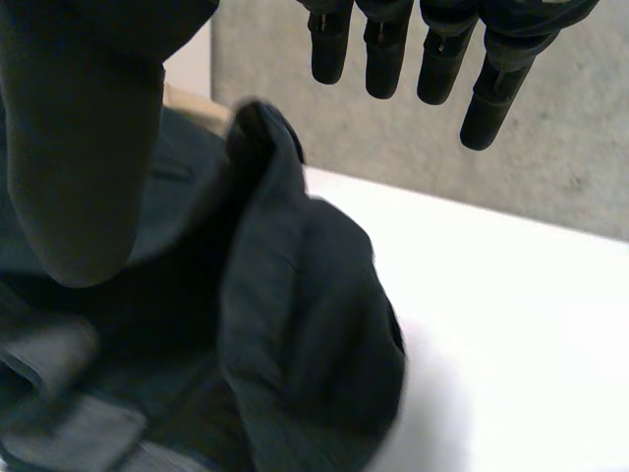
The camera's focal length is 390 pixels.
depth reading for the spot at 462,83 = 65.2cm.
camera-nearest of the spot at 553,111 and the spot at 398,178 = The spot at 553,111.
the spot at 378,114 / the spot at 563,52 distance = 30.3cm.
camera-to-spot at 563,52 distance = 56.9cm.
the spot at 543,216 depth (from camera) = 65.3cm.
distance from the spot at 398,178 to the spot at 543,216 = 26.1cm.
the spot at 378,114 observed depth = 74.2cm.
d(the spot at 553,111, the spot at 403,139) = 24.5cm.
